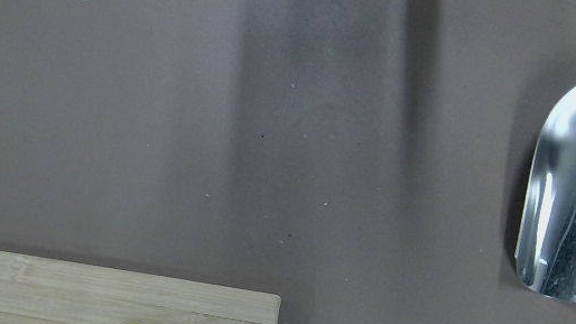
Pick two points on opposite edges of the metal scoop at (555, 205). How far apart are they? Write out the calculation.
Real size ~ 12.3 cm
Edge pixels: (555, 105), (555, 297)
Apparent size = 297 - 105 = 192 px
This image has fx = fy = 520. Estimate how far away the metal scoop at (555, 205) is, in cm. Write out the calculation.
Depth = focal length * real size / apparent size = 520 * 12.3 / 192 = 33.3 cm
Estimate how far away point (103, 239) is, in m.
0.38
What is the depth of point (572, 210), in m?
0.32
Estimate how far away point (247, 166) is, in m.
0.38
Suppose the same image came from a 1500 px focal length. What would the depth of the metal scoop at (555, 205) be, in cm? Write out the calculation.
Depth = focal length * real size / apparent size = 1500 * 12.3 / 192 = 96.1 cm
